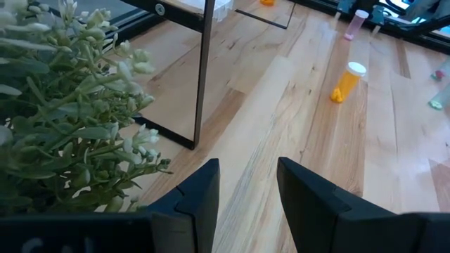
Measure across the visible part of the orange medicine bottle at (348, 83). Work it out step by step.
True size ≈ 6.4 cm
Opposite edges: (338, 102), (359, 64)
Size in pixels = sqrt((359 - 338)^2 + (102 - 64)^2) = 43 px
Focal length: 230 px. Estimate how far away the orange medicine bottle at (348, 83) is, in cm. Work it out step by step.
Distance = focal length * true size / size in pixels = 230 * 6.4 / 43 = 34.2 cm
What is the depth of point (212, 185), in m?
0.083
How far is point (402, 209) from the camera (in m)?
0.251
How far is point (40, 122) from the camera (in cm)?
9.4
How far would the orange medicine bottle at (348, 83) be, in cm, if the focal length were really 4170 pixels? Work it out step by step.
Distance = focal length * true size / size in pixels = 4170 * 6.4 / 43 = 620.7 cm
